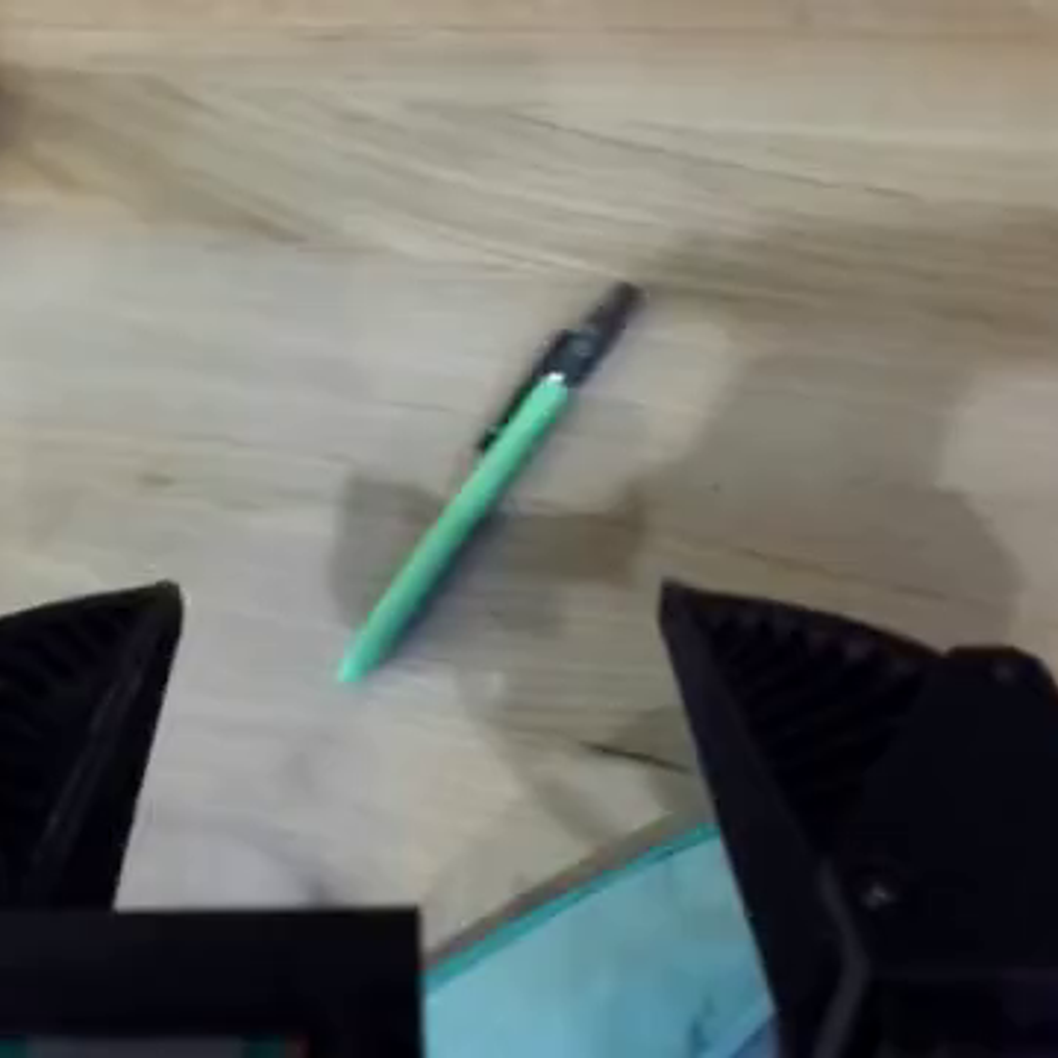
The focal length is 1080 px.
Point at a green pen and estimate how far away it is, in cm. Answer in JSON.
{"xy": [583, 342], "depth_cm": 31.1}
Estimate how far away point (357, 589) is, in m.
0.342
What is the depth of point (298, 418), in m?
0.344
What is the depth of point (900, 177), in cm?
29.4
